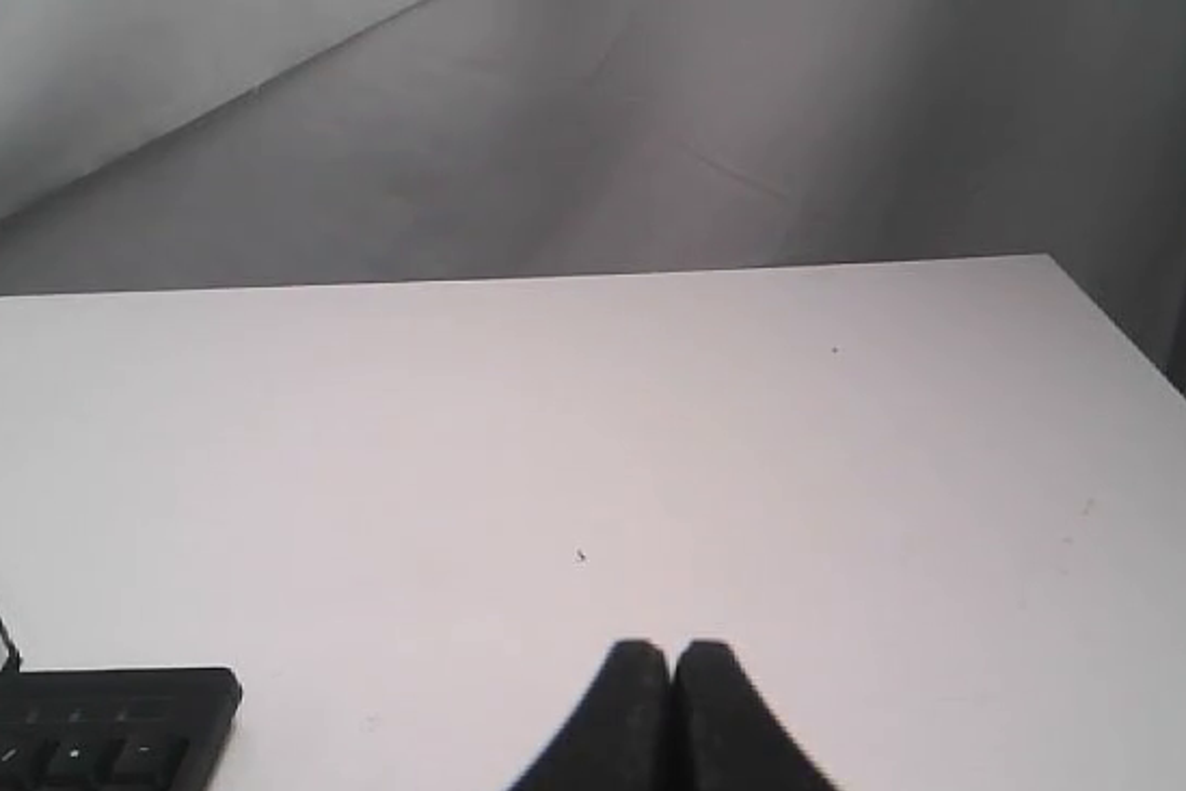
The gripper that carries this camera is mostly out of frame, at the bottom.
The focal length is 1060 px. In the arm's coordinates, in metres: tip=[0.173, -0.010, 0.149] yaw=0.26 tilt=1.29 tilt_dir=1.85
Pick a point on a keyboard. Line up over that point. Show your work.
Keyboard: at (89, 766)
Where the gripper would land: below the picture
Error right in the picture ≈ -0.176 m
Error up in the picture ≈ 0.132 m
Picture right, in the arm's axes = (cos(yaw), sin(yaw)) = (cos(0.26), sin(0.26)) = (0.966, 0.257)
Picture up, in the arm's axes = (-sin(yaw), cos(yaw)) = (-0.257, 0.966)
Move = error right · picture right + error up · picture up = -0.176 · (0.966, 0.257) + 0.132 · (-0.257, 0.966) = (-0.204, 0.082) m
Goal = tip + move = (0.173, -0.010) + (-0.204, 0.082) = (-0.031, 0.072) m
Distance to move = √((-0.204)² + 0.082²) = 0.220 m
Lined up before moving (within 0.02 m)? 0.220 ≥ 0.02, so no
